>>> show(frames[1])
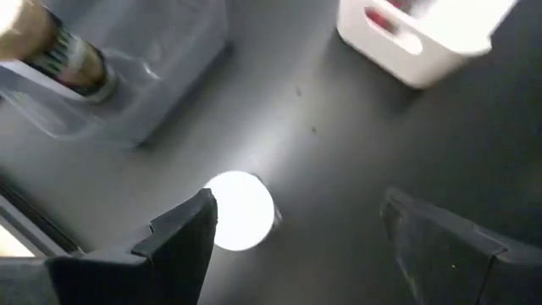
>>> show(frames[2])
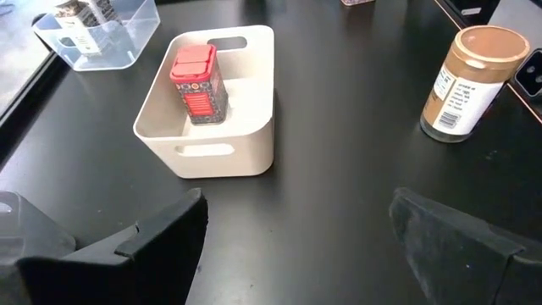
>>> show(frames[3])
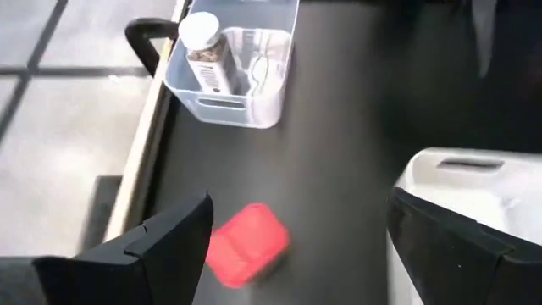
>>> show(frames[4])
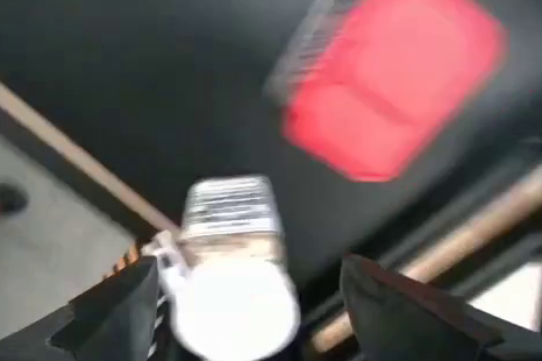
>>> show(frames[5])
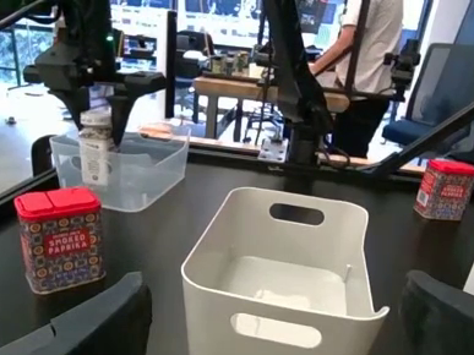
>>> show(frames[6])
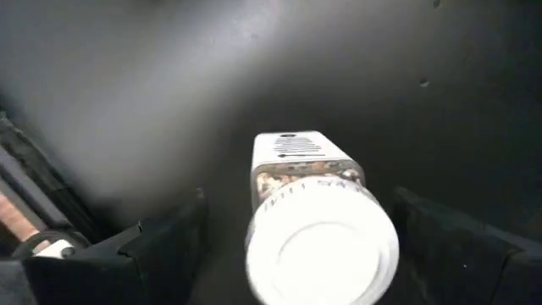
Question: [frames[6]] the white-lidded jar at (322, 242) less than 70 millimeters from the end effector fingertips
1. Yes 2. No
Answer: 1. Yes

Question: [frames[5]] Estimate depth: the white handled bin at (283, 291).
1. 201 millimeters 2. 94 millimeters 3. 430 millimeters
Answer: 3. 430 millimeters

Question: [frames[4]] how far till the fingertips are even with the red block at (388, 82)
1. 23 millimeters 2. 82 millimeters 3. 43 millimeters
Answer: 3. 43 millimeters

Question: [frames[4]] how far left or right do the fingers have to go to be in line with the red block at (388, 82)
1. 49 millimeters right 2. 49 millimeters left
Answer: 1. 49 millimeters right

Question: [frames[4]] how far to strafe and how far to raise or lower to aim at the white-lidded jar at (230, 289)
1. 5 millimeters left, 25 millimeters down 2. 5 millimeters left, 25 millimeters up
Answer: 1. 5 millimeters left, 25 millimeters down

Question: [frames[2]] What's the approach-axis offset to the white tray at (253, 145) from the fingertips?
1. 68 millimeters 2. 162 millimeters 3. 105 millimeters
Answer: 2. 162 millimeters

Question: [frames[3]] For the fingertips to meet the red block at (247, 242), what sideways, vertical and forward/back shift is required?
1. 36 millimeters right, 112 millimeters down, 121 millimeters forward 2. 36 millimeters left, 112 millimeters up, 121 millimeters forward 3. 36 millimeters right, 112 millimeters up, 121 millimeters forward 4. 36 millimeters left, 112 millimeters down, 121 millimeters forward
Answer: 4. 36 millimeters left, 112 millimeters down, 121 millimeters forward

